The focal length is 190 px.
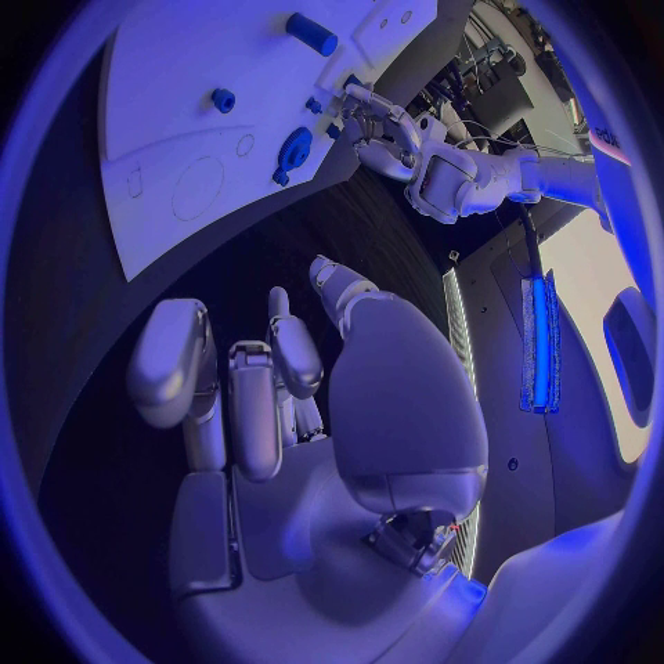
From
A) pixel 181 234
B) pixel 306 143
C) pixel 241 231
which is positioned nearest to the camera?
pixel 181 234

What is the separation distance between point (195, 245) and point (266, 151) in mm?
141

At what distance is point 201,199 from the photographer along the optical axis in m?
0.155

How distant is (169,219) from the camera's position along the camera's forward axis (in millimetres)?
131

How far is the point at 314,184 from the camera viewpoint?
17.73 inches

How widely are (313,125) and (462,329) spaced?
6.887 feet

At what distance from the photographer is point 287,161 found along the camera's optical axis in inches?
8.79

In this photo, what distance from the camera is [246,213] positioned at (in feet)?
0.929

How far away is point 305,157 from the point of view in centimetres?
23.8

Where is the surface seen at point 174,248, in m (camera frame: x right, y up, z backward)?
(-0.189, 0.083, -0.177)

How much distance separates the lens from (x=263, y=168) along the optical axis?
210 millimetres

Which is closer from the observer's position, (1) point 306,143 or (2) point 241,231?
(1) point 306,143

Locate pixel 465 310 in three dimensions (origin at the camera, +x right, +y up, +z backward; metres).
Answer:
(1.591, 0.197, -1.793)

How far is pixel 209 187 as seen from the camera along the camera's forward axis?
0.504 ft

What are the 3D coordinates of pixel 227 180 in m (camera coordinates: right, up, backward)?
(-0.116, 0.141, -0.171)

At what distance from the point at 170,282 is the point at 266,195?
19.0cm

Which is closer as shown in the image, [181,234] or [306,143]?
[181,234]

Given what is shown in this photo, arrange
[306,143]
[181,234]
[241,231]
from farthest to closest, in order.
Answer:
[241,231] → [306,143] → [181,234]

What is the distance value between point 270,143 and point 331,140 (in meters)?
0.187

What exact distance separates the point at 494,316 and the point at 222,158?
7.142 ft

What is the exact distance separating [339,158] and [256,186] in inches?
12.84

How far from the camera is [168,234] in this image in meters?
0.142
